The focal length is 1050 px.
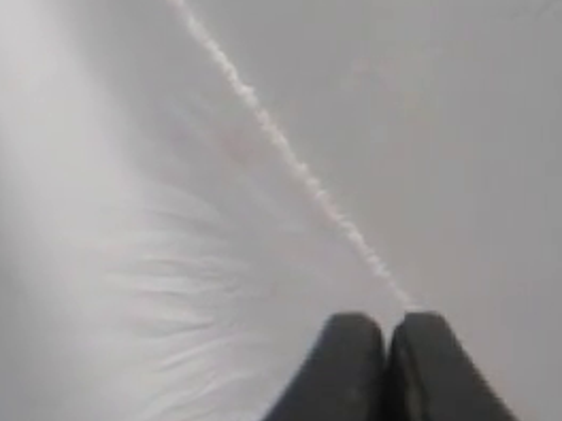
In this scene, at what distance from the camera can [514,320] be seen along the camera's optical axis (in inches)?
22.31

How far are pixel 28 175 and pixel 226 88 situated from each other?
11.4 centimetres

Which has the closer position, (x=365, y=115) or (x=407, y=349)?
(x=407, y=349)

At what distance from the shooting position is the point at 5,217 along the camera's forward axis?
57.4 centimetres

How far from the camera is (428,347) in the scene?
0.354 ft

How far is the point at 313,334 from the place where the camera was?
576mm

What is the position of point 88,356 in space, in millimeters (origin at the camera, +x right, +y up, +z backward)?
(-103, -78, -582)

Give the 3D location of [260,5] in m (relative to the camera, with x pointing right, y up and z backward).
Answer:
(-0.011, 0.107, -0.545)

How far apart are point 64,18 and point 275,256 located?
0.168 metres

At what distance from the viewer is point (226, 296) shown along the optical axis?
573 mm

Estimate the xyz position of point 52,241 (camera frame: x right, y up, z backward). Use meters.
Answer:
(-0.121, -0.016, -0.574)

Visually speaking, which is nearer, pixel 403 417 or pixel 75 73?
pixel 403 417

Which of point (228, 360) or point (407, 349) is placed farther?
point (228, 360)

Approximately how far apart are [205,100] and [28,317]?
151mm

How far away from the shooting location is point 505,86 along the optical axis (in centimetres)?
53.5

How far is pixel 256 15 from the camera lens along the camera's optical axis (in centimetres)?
54.7

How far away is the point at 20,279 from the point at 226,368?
0.120 meters

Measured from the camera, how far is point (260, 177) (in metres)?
0.564

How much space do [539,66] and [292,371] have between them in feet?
0.692

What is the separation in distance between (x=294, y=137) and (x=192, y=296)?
102 millimetres

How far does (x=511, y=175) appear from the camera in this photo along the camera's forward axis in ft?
1.793
